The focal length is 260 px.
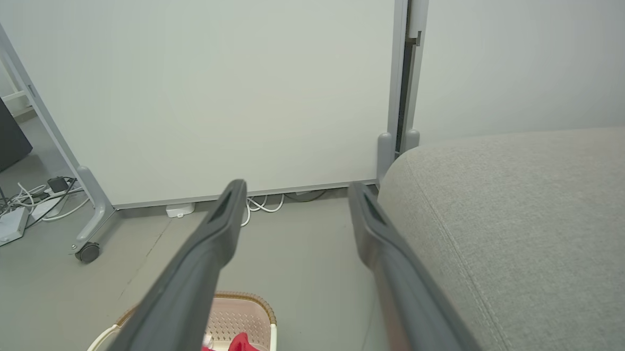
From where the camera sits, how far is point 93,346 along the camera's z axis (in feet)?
1.235

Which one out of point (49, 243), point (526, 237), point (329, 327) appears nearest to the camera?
point (526, 237)

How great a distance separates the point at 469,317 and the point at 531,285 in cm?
6.0

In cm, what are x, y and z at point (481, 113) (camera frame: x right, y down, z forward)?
(47.7, -17.7, 74.4)

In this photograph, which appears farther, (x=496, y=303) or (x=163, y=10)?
(x=163, y=10)

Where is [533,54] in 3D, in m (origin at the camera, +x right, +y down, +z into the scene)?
(0.557, -0.304, 0.651)

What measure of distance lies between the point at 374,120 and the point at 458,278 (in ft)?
1.780

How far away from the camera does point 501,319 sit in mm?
221

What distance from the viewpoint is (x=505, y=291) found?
234 millimetres

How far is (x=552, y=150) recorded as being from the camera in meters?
0.387

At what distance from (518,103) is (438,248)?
659 mm

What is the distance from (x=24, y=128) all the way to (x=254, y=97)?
2.709 m

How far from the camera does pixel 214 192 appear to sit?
850 mm

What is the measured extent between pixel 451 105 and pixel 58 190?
162.0 cm

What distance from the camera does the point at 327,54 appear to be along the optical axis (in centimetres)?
64.2

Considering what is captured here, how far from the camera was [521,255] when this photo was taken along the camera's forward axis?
252 mm

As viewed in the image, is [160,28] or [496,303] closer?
[496,303]

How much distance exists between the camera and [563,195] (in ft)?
0.985

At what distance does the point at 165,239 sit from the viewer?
32.01 inches

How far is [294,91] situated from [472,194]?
0.498 meters

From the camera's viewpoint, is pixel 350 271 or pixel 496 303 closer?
pixel 496 303

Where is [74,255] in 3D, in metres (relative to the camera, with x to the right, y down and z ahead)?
(-0.785, 0.264, 0.786)

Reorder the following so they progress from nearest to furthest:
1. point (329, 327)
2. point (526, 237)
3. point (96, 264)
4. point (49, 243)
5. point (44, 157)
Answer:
point (526, 237) < point (329, 327) < point (96, 264) < point (49, 243) < point (44, 157)
